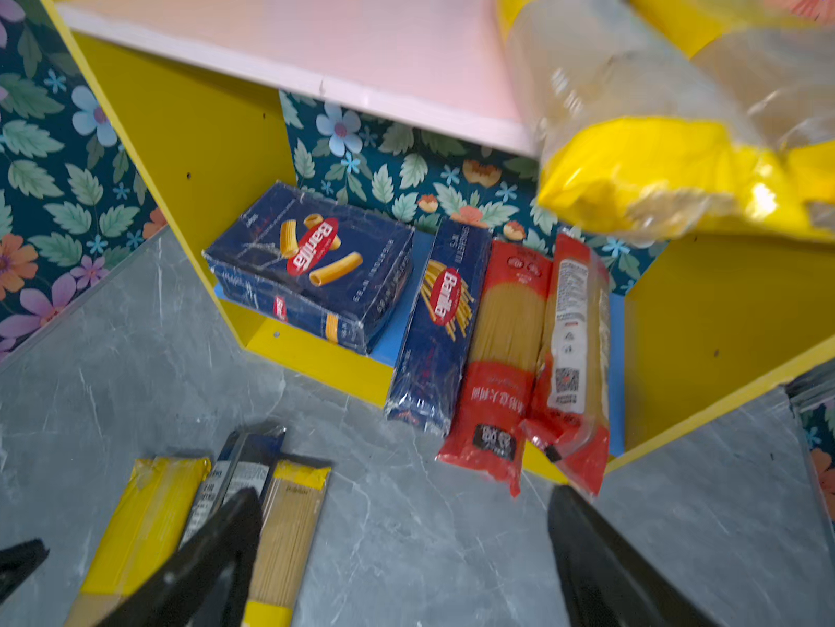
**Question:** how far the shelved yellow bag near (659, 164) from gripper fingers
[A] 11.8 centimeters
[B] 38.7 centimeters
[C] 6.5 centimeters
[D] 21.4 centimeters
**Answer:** A

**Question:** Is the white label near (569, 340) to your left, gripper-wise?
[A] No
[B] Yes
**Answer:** A

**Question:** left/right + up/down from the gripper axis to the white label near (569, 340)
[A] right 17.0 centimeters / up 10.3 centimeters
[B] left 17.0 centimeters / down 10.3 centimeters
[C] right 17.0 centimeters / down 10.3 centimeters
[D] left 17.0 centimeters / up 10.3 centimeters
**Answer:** C

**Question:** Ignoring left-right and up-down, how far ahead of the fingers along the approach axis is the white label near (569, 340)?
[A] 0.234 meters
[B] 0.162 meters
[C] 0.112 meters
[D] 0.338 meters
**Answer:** A

